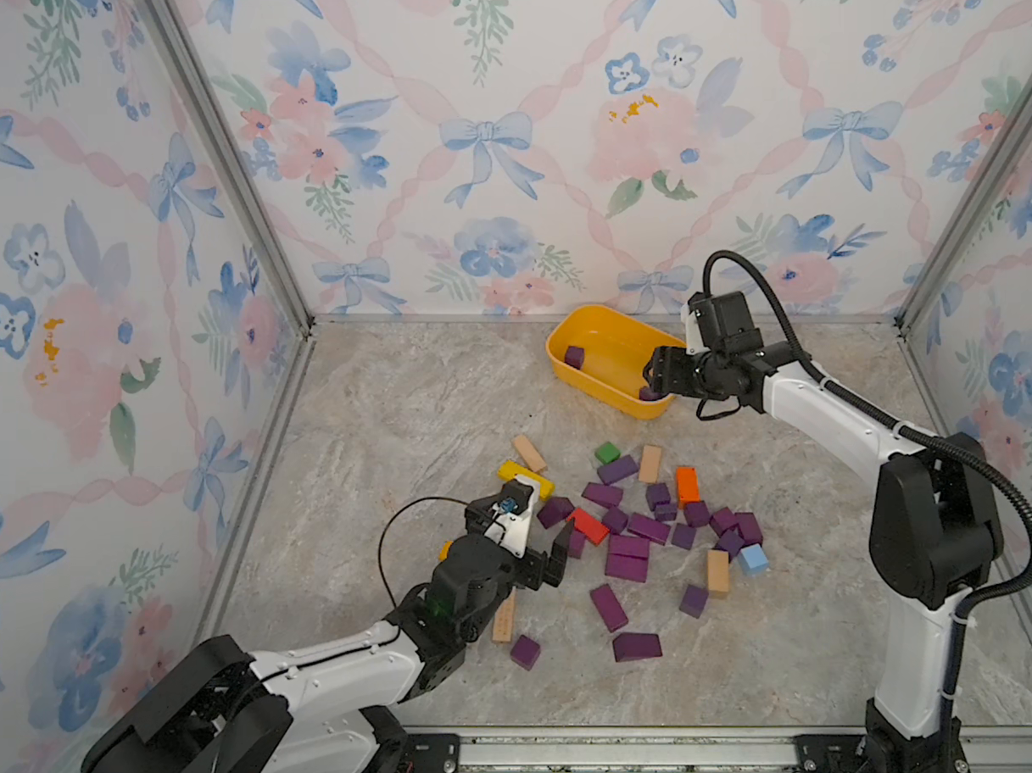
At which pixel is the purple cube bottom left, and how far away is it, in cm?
(525, 650), 82.5 cm
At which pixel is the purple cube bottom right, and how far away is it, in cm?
(692, 603), 86.4 cm
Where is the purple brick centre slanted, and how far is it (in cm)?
(642, 526), 95.6 cm
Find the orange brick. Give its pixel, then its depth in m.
(688, 481), 0.995 m
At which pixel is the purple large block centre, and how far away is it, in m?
(629, 557), 0.915 m
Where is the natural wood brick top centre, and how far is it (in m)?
(649, 464), 1.024 m
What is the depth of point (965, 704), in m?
0.804
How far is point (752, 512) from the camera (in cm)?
97.5
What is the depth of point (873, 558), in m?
0.583
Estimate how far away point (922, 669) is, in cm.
59.8
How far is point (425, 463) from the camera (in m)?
1.030
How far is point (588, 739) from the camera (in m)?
0.791
